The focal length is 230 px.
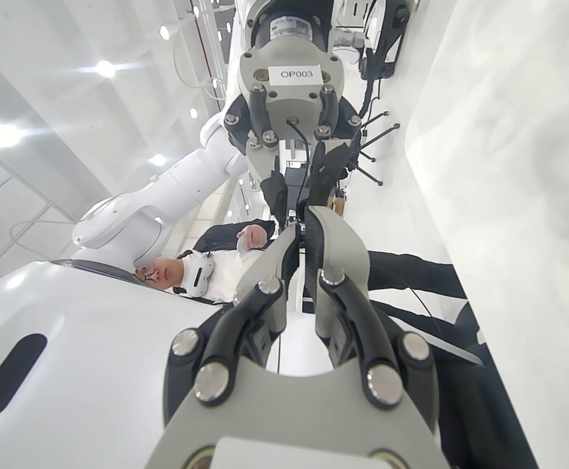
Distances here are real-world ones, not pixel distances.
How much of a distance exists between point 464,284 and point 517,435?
1.363 ft

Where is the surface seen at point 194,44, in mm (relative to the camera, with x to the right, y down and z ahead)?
(-1697, -3653, 4257)

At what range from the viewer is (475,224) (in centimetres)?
23.7

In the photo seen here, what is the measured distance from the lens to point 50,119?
325.7 centimetres

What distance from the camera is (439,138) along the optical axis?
12.35 inches

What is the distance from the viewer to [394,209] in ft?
6.931

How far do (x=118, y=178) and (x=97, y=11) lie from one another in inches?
93.48

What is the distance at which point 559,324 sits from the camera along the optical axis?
153mm

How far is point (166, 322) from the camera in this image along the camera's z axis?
325mm

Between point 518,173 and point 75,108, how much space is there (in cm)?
490.7

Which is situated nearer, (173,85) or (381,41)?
(381,41)

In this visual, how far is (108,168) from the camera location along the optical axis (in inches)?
155.49

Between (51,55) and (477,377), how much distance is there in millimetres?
5117

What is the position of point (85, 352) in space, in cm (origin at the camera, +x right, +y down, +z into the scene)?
(-22.0, 13.0, 28.0)

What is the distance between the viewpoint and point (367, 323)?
0.232 feet

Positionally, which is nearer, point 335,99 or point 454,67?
point 335,99

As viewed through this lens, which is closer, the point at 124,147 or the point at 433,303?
the point at 433,303

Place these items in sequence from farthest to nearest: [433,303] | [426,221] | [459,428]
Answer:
[426,221], [433,303], [459,428]

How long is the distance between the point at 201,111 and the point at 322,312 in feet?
18.338

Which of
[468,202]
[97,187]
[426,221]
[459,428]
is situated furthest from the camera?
[97,187]

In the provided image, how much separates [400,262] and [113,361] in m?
0.893

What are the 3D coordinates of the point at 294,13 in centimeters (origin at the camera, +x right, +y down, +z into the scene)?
(0.8, -15.9, 15.4)

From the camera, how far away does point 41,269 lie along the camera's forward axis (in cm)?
32.5
